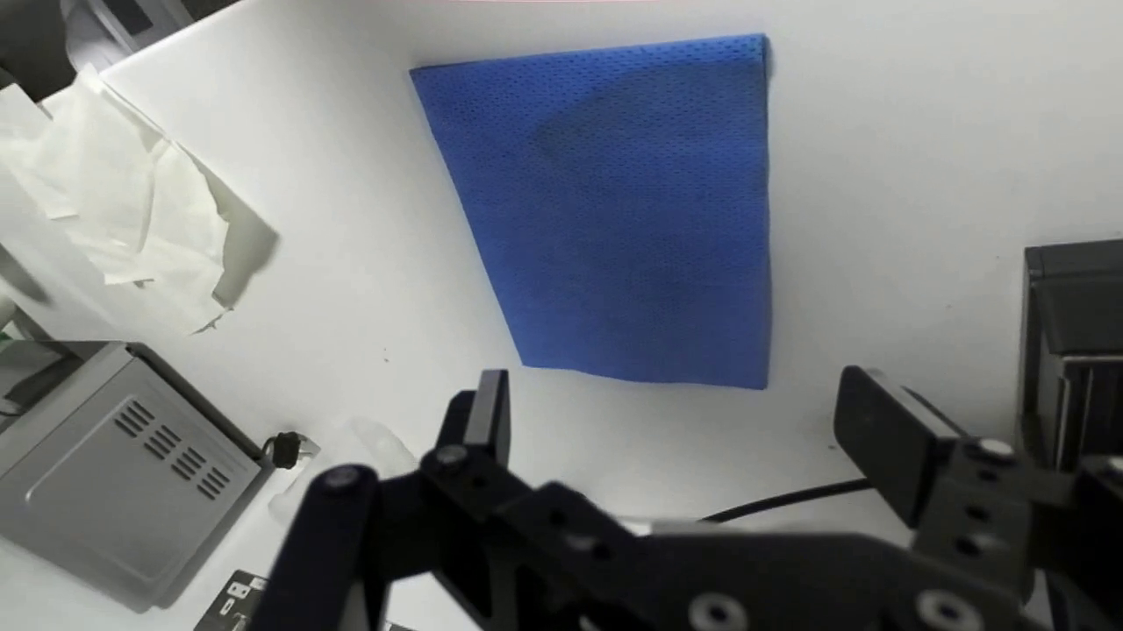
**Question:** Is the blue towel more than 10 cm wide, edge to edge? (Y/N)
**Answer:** Y.

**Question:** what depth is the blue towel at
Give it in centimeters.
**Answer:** 33.2

